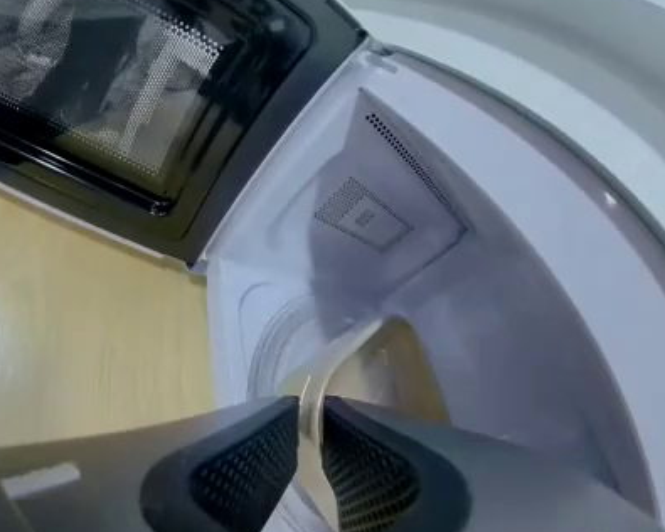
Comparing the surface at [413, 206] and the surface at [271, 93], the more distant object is the surface at [413, 206].
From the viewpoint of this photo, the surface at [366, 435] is 7.5 centimeters away.
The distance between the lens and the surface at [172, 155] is 16.5 centimeters.
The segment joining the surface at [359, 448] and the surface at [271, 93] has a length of 18.9 centimeters.
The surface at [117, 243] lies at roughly 19.0 centimeters from the camera.
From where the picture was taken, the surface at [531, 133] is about 6.7 centimeters away.
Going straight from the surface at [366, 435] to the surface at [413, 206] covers 24.4 centimeters.
